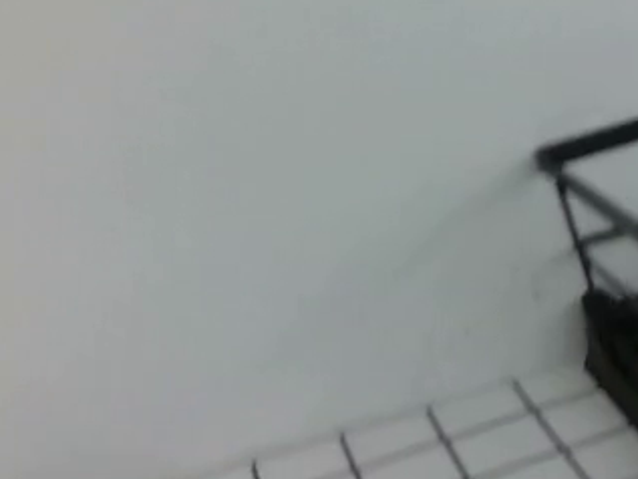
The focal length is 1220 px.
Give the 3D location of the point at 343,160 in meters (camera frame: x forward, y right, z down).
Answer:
(0.611, 0.012, -0.040)

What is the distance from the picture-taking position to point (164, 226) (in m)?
0.607

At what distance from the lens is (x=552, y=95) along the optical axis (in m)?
0.619

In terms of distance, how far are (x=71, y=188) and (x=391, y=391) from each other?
20.9 cm

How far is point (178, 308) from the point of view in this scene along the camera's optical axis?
2.060 feet

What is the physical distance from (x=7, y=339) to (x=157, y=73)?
0.155m

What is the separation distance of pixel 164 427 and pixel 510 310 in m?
0.196

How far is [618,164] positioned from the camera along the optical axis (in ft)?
2.122

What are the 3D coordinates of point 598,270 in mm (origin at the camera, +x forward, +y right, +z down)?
(661, 152, 17)

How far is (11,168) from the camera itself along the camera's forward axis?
1.904 feet

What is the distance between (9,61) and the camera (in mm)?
559

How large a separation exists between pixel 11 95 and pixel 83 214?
2.65 inches

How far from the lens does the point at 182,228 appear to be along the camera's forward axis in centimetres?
61.0

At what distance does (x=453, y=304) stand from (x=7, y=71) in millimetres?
260

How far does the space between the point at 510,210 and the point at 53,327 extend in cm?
24.1

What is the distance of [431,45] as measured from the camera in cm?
59.5

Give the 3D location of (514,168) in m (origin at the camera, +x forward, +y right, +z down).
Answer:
(0.632, 0.102, -0.037)

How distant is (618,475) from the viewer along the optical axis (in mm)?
584
